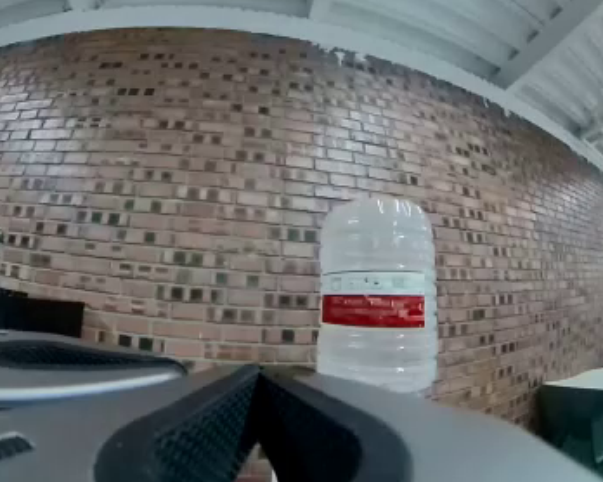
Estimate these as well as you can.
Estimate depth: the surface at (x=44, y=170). 72.2 cm
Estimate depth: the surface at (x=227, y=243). 86.9 cm
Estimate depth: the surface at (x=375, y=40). 135.3 cm
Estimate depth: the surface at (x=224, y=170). 92.5 cm
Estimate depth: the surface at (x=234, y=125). 98.0 cm
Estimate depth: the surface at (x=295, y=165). 100.7 cm
